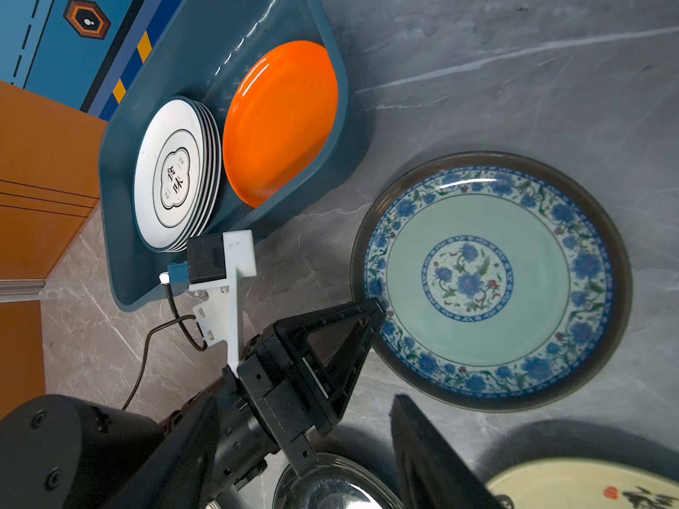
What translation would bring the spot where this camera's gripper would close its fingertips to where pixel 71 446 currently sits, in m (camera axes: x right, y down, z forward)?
(-0.091, 0.022, 0.006)

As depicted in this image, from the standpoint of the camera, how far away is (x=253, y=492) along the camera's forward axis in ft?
0.960

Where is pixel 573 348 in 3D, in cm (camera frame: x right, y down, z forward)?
(12.7, 4.8, 17.8)

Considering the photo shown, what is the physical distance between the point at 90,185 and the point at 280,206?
56.8 cm

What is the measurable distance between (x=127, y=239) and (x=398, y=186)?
35.3 cm

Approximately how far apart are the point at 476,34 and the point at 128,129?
410 mm

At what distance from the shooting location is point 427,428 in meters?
0.080

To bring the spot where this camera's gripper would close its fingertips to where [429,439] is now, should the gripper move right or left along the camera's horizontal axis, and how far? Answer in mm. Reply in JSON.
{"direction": "right", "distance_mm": 35}

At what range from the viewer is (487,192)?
20.4cm

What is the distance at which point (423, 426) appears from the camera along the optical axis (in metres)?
0.081

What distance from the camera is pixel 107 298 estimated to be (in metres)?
0.477

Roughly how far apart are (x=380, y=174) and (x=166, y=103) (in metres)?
0.290

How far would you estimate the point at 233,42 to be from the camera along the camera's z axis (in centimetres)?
30.6

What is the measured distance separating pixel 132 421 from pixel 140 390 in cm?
35.7

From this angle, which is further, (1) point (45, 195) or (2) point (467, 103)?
(1) point (45, 195)

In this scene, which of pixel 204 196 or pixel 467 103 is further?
pixel 204 196

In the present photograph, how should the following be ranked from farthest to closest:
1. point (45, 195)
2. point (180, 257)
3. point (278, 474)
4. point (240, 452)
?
point (45, 195) > point (180, 257) > point (278, 474) > point (240, 452)

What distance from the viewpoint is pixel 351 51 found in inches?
10.10

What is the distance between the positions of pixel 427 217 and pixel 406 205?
1.8cm

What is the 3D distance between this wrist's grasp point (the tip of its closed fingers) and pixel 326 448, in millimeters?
196

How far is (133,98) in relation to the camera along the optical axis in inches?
12.83

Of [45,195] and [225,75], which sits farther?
[45,195]

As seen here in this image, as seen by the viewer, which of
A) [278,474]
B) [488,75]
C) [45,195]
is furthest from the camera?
[45,195]

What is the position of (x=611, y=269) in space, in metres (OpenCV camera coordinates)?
(0.140, 0.007, 0.169)

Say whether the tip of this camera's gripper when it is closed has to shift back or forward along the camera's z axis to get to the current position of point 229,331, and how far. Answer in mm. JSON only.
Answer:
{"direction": "forward", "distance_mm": 86}

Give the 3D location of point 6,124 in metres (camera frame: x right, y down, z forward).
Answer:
(-0.497, -0.183, 0.361)

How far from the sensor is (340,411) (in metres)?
0.185
